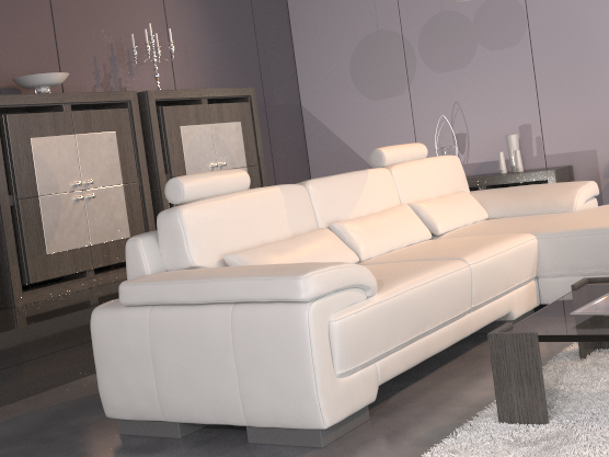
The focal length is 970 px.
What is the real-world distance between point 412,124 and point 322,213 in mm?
3332

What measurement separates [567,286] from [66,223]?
2.63 metres

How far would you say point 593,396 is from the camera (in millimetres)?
3014

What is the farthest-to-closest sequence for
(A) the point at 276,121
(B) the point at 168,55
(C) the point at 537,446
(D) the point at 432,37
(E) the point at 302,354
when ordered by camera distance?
(A) the point at 276,121 > (D) the point at 432,37 > (B) the point at 168,55 > (E) the point at 302,354 > (C) the point at 537,446

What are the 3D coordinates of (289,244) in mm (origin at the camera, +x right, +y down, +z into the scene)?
(-56, 62, 3737)

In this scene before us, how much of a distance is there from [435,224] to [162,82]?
2.64 meters

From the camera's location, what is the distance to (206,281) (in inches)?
121

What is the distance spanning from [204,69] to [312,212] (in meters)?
3.08

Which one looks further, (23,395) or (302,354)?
(23,395)

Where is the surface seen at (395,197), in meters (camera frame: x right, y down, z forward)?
(0.44, -0.15, 4.66)

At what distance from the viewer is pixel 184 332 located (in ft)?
10.3

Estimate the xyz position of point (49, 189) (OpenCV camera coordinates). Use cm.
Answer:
(-134, -21, 516)

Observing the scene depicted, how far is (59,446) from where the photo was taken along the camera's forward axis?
3.38 metres

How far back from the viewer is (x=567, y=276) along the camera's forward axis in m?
4.30

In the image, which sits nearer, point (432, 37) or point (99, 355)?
point (99, 355)

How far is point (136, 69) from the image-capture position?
633 cm

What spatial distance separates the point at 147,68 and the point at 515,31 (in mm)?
2572

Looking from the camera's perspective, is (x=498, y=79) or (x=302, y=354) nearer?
(x=302, y=354)

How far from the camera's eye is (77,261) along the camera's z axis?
208 inches

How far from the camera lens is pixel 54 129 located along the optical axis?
5.21 m

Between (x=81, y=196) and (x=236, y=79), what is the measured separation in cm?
222

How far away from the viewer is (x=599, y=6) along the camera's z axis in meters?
6.39

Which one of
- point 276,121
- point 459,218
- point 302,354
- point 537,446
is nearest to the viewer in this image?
point 537,446
